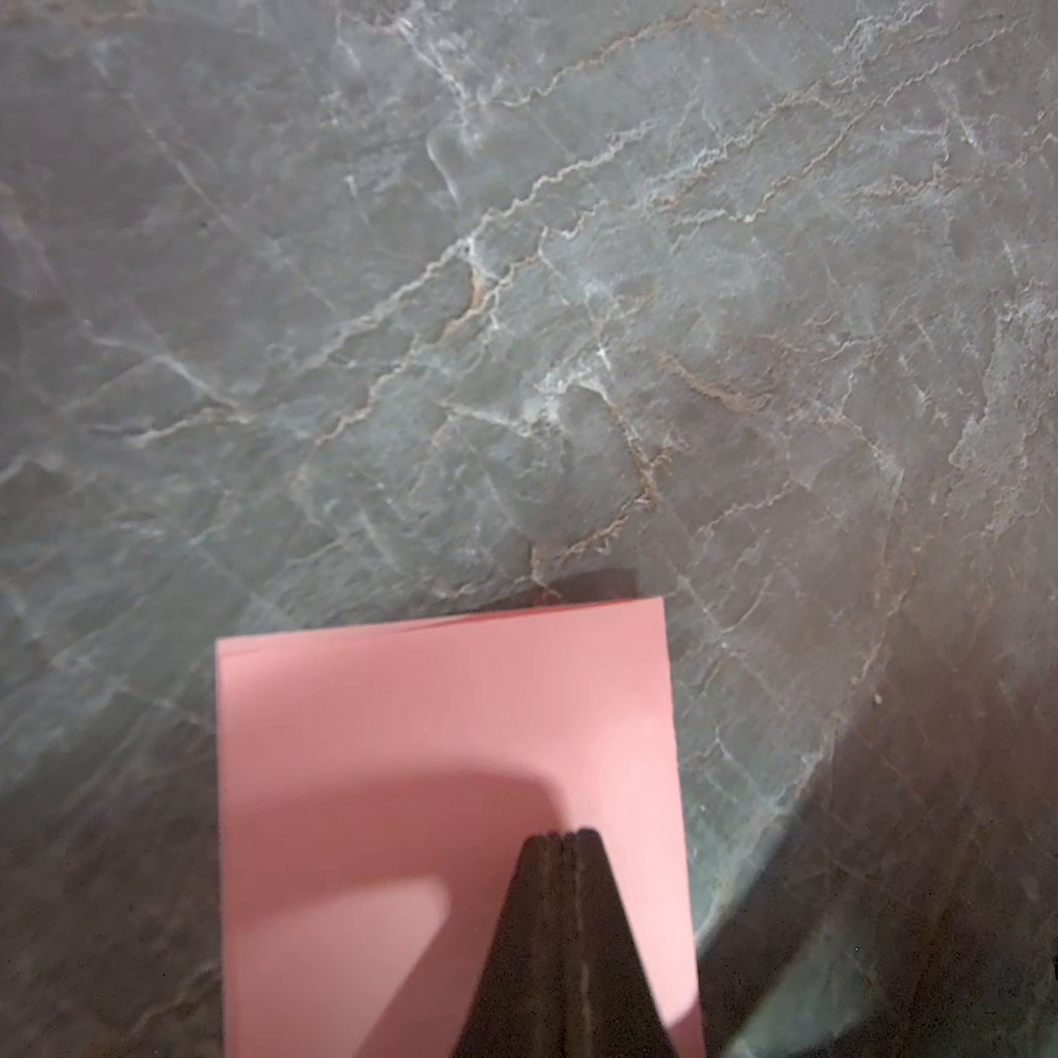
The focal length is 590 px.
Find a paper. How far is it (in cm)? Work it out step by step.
Position in the image: (417, 743)
Opposite edges: (221, 838), (681, 828)
Apparent size = √((681 − 221)² + (838 − 828)²) = 460 px
True size ≈ 7.6 cm
Depth = focal length × true size / apparent size = 590 × 7.6 / 460 = 9.7 cm
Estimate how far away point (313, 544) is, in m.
0.094
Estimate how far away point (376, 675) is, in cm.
9.4
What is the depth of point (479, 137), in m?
0.121
